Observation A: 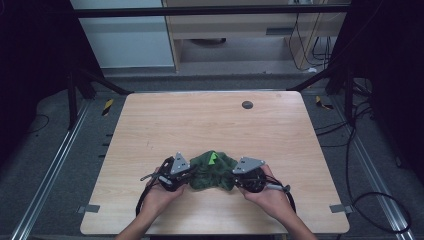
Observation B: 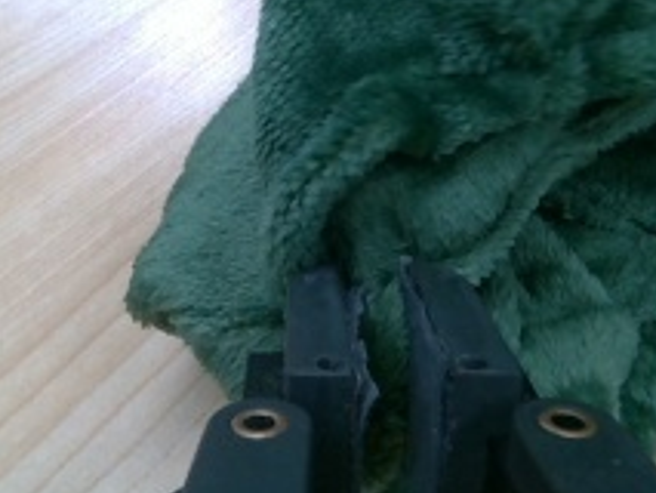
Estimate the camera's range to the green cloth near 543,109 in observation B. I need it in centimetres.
10.4cm

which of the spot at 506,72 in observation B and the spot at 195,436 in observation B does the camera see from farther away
the spot at 195,436 in observation B

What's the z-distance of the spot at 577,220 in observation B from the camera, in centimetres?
15.2cm

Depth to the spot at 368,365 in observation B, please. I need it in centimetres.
9.2cm

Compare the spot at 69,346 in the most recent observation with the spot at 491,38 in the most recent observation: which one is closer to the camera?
the spot at 491,38 in the most recent observation

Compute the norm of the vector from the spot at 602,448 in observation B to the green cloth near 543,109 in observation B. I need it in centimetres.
5.6cm

